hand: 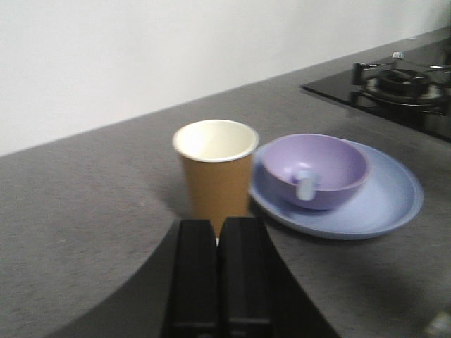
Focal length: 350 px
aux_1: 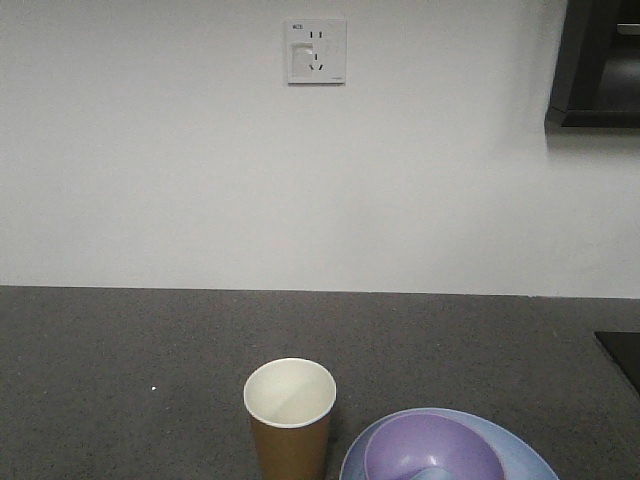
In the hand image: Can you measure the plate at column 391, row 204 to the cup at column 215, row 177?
About 25.0 cm.
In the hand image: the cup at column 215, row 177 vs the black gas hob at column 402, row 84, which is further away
The black gas hob.
